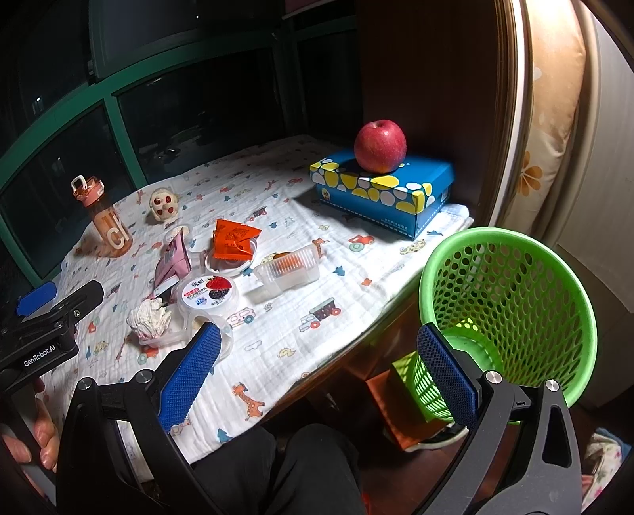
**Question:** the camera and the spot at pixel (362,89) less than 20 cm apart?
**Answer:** No

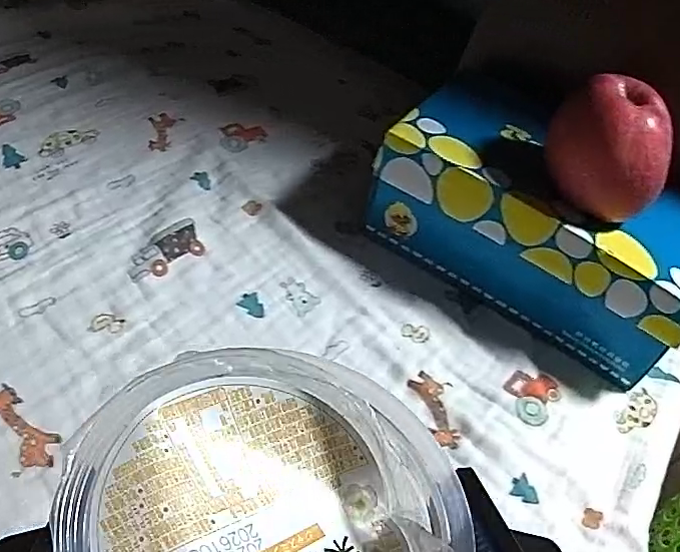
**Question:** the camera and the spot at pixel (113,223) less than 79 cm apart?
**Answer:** Yes

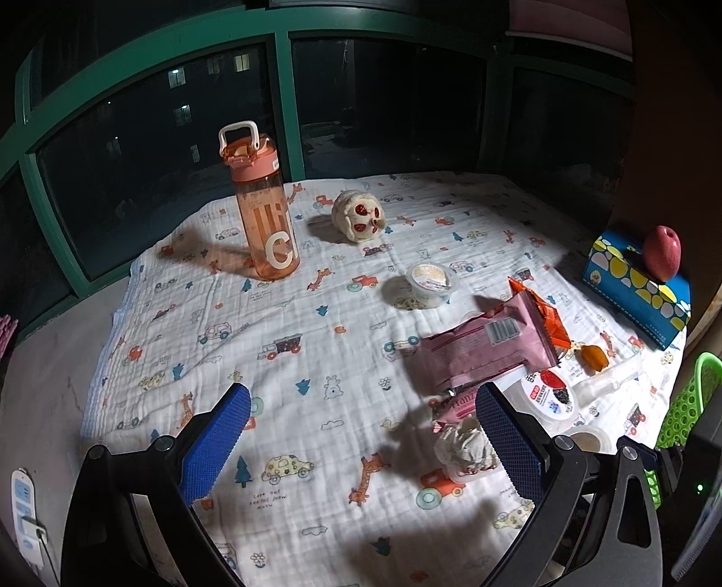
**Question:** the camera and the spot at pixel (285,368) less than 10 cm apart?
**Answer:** No

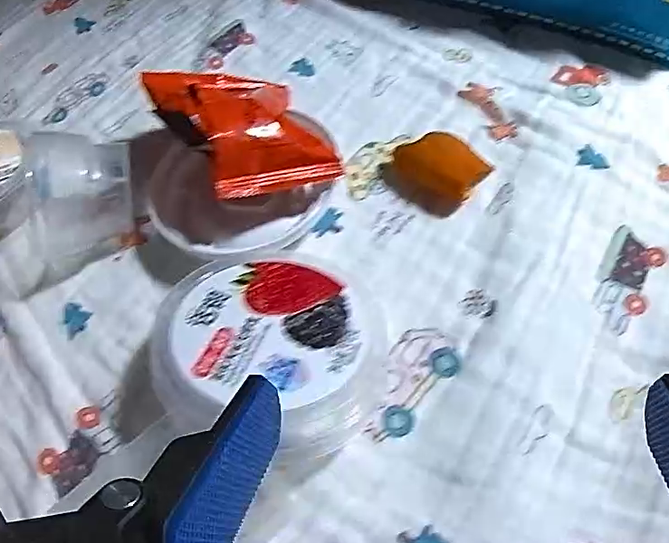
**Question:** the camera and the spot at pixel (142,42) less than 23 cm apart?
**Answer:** No

